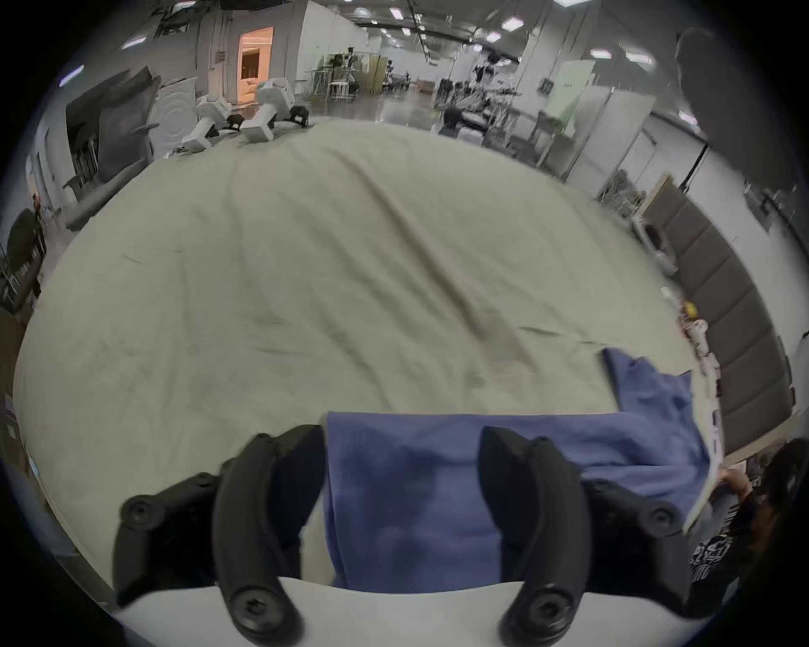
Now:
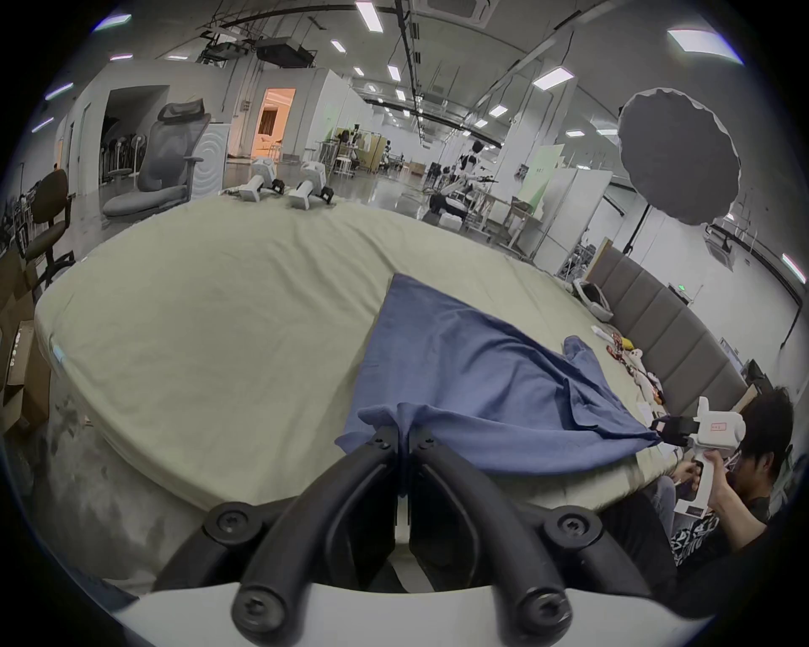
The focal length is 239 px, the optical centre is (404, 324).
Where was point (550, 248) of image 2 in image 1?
[585, 169]
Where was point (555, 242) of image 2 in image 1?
[591, 164]
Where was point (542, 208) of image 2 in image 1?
[574, 126]
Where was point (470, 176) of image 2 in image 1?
[488, 88]
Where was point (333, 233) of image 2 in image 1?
[295, 166]
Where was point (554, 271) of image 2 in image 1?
[591, 197]
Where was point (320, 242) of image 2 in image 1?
[267, 187]
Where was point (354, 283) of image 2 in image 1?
[311, 265]
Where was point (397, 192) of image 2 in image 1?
[406, 111]
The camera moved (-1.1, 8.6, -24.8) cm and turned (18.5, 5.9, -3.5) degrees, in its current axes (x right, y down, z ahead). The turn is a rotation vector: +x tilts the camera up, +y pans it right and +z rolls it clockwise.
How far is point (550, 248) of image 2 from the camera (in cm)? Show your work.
In image 1: (585, 169)
Lens distortion: too large to triangulate
Depth ≈ 297.4 cm
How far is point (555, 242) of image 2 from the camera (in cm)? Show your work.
In image 1: (591, 164)
Lens distortion: too large to triangulate
Depth ≈ 287.2 cm
